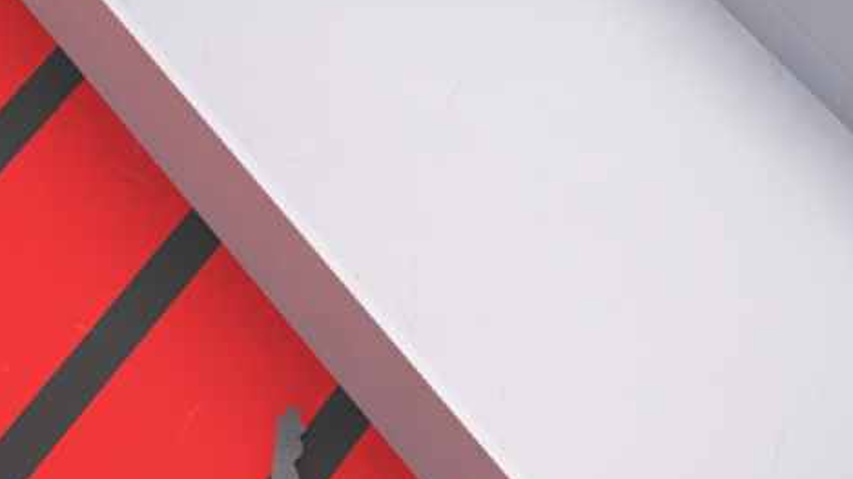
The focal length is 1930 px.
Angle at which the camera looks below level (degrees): 62
